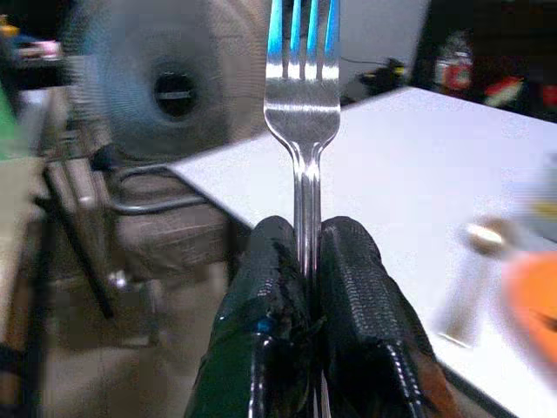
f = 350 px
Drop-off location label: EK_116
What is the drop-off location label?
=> The drop-off location label is EK_116.
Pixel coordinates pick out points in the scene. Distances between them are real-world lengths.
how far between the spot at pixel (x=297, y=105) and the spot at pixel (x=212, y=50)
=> They're about 79.9 centimetres apart.
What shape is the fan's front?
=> Round
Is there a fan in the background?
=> Yes, there is.
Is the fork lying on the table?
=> No, the fork is held between the gripper's fingers.
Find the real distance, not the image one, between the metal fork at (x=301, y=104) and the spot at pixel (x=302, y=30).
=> Somewhere around 2.4 centimetres.
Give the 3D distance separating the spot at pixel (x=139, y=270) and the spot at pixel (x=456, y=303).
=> Just about 71.0 centimetres.
